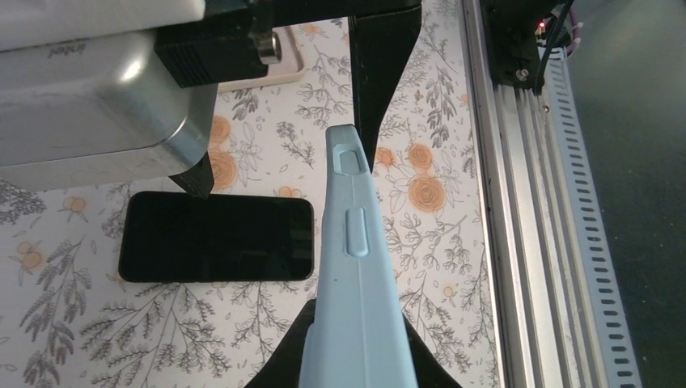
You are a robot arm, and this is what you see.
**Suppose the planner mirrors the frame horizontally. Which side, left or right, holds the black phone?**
Right

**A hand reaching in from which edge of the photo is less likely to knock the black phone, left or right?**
Right

